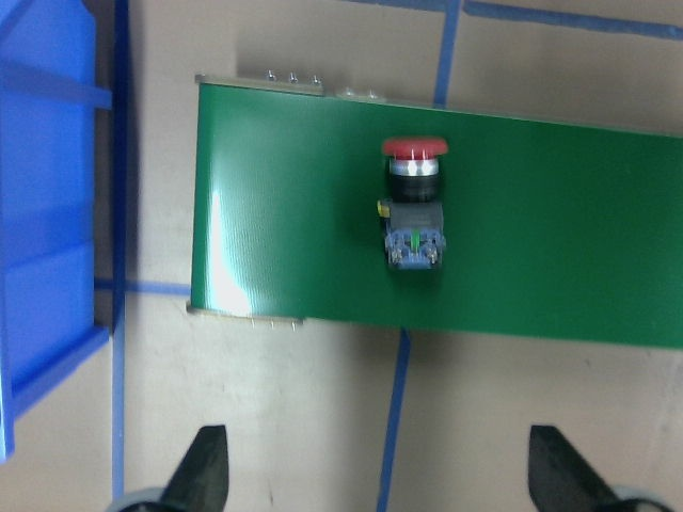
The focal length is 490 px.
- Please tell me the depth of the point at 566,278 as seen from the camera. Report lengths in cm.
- 34.0 cm from the camera.
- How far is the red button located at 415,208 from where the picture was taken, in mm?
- Estimated at 315 mm.
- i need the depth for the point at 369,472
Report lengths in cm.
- Its depth is about 44.7 cm.
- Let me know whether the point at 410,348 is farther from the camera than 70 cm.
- nope
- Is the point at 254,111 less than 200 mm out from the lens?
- nope
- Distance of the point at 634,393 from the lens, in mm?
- 436 mm.
